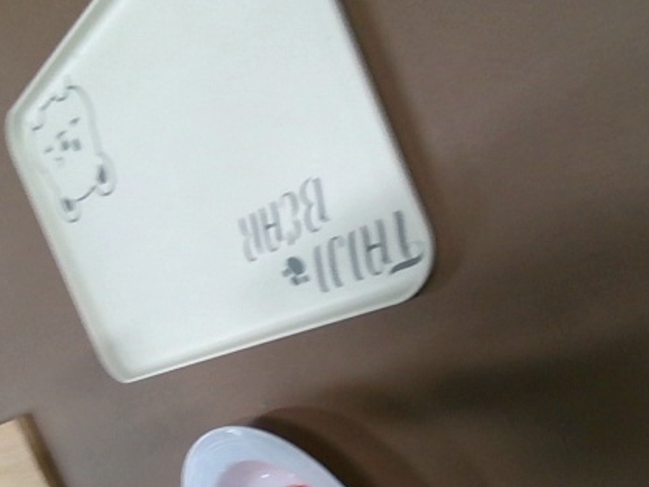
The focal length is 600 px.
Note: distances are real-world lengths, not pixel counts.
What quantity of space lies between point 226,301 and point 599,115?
27.6cm

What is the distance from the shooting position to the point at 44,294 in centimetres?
62.7

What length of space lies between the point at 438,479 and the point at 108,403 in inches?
15.03

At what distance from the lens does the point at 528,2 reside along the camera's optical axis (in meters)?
0.27

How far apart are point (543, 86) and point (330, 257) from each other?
0.15 meters

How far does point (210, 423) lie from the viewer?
49.6 cm

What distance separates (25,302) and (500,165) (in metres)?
0.57

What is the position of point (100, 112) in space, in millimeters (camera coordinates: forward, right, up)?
(474, -173, 100)

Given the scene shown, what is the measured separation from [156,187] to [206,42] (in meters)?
0.12

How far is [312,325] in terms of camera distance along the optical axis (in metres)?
0.38

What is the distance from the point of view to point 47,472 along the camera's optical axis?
744 mm

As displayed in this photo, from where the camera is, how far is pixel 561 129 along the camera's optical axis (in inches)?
10.57

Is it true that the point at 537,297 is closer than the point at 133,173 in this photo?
Yes

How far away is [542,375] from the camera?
29.9 cm

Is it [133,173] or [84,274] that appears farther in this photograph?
[84,274]

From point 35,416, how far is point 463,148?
2.197 ft

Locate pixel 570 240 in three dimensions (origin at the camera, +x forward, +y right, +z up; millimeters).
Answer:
(276, 112, 1)

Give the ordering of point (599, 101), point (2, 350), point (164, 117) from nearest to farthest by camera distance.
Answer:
point (599, 101) < point (164, 117) < point (2, 350)

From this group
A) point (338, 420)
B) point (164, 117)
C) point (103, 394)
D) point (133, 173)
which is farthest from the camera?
point (103, 394)

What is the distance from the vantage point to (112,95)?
459mm

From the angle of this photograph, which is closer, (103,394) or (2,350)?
(103,394)

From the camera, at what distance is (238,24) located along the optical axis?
0.37 metres

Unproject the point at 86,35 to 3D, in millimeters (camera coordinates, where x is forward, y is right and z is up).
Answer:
(457, -176, 154)
